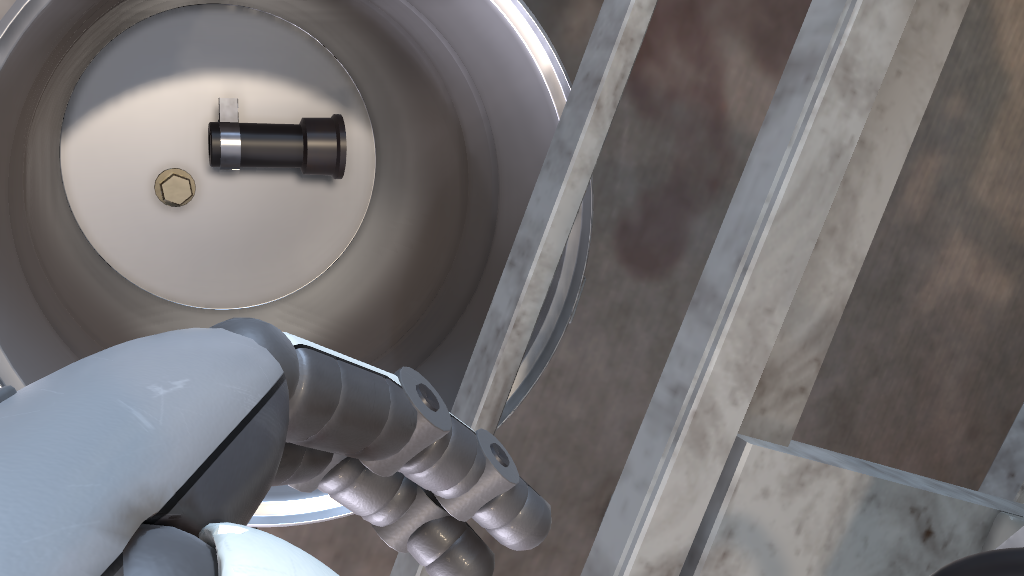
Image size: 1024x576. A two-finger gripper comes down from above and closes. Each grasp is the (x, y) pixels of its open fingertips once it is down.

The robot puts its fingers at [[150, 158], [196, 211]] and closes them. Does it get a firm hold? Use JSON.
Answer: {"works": true}

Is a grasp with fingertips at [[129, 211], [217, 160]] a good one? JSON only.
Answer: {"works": false, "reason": "blocked"}

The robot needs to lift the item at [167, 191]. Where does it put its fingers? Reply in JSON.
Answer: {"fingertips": [[154, 145], [193, 226]]}

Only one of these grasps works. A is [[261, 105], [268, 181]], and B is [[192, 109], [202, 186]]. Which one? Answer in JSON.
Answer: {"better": "A", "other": "slips"}

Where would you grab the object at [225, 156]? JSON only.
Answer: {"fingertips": [[270, 181], [274, 105]]}

